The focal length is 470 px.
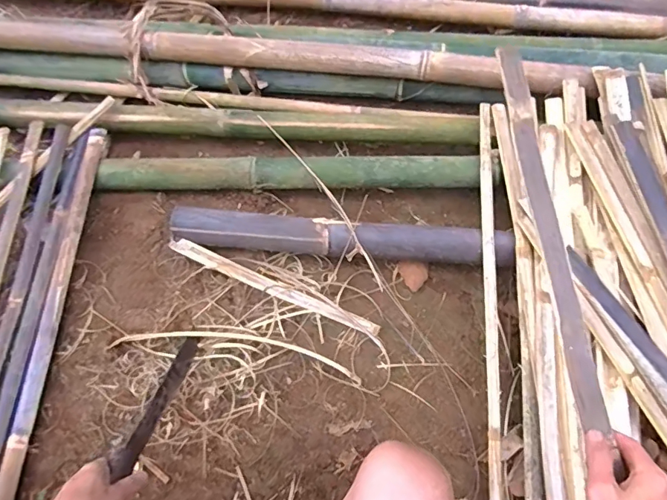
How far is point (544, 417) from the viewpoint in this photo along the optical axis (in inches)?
27.86

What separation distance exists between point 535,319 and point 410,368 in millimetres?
230

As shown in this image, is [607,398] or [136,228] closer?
[607,398]

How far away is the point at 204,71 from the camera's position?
1.042m

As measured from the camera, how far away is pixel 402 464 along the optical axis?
1.592 ft

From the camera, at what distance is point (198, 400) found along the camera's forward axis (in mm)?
801

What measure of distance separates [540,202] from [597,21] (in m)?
0.839

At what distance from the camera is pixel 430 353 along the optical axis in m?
0.838

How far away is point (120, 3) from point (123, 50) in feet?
1.146

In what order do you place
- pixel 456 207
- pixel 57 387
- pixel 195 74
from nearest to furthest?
pixel 57 387 < pixel 456 207 < pixel 195 74

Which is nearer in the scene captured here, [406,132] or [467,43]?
[406,132]

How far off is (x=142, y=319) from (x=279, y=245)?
0.277 meters

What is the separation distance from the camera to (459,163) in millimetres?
881

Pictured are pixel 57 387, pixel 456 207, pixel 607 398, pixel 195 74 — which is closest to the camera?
pixel 607 398

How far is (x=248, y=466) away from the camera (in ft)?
2.512

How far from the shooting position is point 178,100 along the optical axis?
106.0 cm

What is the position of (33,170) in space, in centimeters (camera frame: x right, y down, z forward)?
(-58.8, -15.8, 94.7)

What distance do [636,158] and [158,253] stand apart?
0.907 meters

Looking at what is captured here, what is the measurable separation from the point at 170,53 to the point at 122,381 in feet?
2.245

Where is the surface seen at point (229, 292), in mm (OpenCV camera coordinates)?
(-190, 78, 874)

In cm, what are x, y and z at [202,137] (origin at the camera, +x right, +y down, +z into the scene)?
(-28.7, -25.0, 104.2)

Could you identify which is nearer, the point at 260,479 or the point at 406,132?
the point at 260,479

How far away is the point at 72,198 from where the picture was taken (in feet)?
3.051
